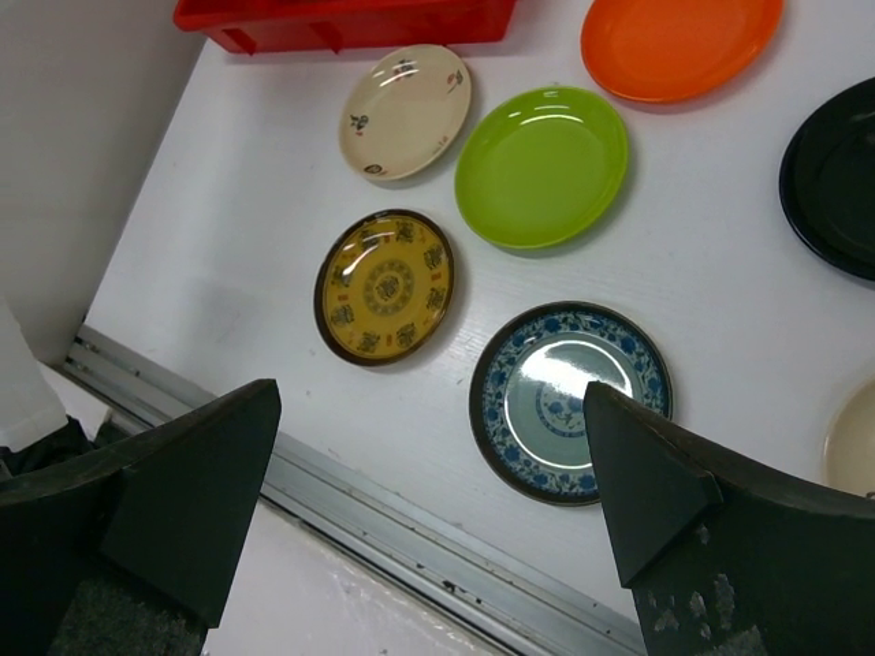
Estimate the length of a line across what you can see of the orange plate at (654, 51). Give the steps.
Physical size: about 13.7 cm
Opposite edges: (581, 51), (760, 51)
Size in pixels = 760 - 581 = 179 px
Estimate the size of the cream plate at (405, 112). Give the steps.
Physical size: about 14.9 cm
Opposite edges: (351, 166), (458, 59)
Size in pixels = sqrt((458 - 351)^2 + (166 - 59)^2) = 151 px
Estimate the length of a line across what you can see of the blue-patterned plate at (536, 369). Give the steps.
Physical size: about 14.8 cm
Opposite edges: (497, 471), (630, 323)
Size in pixels = sqrt((630 - 497)^2 + (471 - 323)^2) = 199 px
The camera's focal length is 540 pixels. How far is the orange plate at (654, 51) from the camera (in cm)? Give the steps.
Distance = focal length * physical size / size in pixels = 540 * 13.7 / 179 = 41.3 cm
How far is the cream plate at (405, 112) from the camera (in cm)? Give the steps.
Distance = focal length * physical size / size in pixels = 540 * 14.9 / 151 = 53.3 cm
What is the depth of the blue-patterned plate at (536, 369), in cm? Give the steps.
Distance = focal length * physical size / size in pixels = 540 * 14.8 / 199 = 40.2 cm
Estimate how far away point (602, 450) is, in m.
0.131
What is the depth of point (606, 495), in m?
0.128
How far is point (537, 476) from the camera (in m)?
0.399
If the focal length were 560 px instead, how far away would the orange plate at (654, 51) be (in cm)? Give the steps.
Distance = focal length * physical size / size in pixels = 560 * 13.7 / 179 = 42.9 cm
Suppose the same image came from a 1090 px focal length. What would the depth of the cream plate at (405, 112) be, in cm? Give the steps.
Distance = focal length * physical size / size in pixels = 1090 * 14.9 / 151 = 107.6 cm
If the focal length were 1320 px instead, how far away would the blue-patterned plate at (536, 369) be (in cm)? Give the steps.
Distance = focal length * physical size / size in pixels = 1320 * 14.8 / 199 = 98.2 cm
